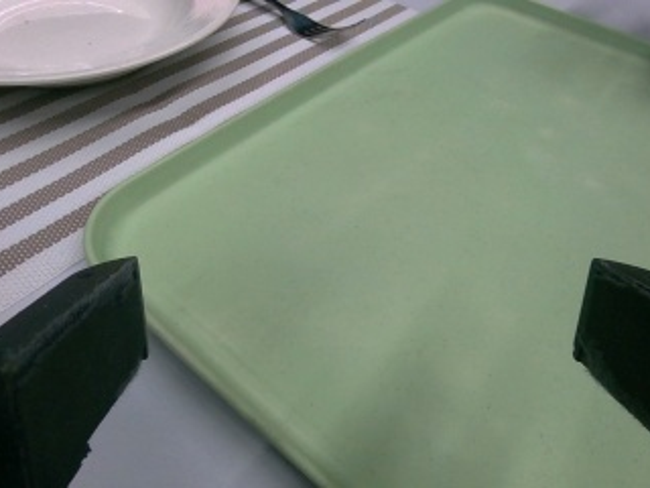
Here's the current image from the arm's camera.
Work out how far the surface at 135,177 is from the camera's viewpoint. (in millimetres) 188
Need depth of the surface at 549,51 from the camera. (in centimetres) 32.4
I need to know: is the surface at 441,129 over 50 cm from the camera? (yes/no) No.
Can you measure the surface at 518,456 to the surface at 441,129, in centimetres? 17.2
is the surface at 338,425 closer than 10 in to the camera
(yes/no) Yes.
